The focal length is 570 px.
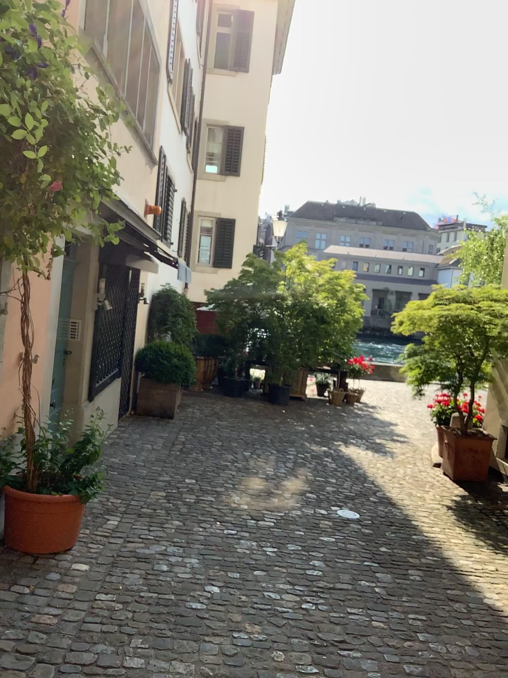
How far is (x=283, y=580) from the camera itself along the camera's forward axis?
10.8 feet

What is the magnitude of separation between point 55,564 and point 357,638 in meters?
1.67

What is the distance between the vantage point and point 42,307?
3.86 meters

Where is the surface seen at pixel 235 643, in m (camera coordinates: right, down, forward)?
(-0.09, 1.40, 2.58)

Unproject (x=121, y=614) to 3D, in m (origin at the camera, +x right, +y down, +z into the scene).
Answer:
(-0.64, 1.32, 2.70)

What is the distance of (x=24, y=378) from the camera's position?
3605 mm

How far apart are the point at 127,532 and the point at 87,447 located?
66 centimetres

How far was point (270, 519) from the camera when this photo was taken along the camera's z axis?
14.5ft

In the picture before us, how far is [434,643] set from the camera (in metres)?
2.80

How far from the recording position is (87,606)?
2740 mm

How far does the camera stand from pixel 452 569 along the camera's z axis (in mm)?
3781

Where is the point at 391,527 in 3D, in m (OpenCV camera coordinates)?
(1.10, 1.53, 4.57)

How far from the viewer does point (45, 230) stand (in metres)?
2.73

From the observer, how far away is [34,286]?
3695 millimetres
